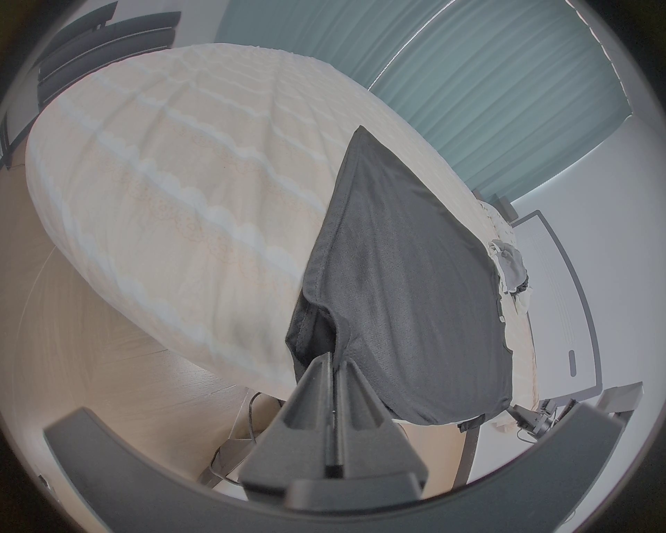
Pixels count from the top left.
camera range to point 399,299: 186 millimeters.
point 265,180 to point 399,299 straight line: 179 millimeters.
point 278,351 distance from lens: 111 millimeters.
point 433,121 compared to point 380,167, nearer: Point 380,167.
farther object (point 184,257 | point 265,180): Point 265,180.
